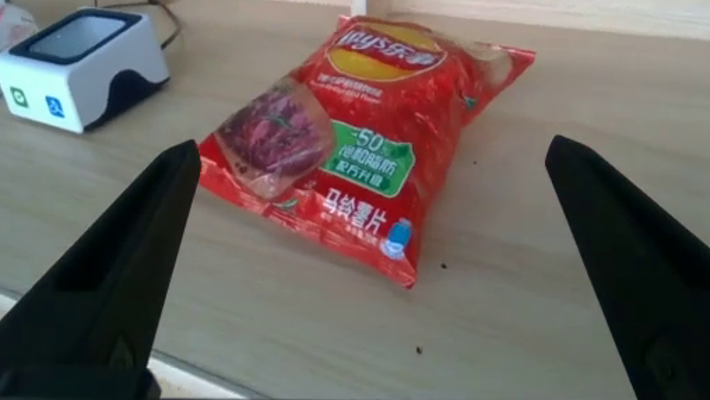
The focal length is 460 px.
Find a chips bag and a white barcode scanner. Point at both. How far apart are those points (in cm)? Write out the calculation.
Chips bag: pixel (327, 157), depth ≈ 27.2 cm
White barcode scanner: pixel (83, 72), depth ≈ 37.7 cm
Difference in the image plane ≈ 22.0 cm
Depth difference = 37.7 − 27.2 = 10.5 cm
Distance = √(difference in the image plane² + depth difference²) = √(22.0² + 10.5²) = 24.4 cm
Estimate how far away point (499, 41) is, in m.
0.487
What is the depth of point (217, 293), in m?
0.256
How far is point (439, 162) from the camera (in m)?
0.278
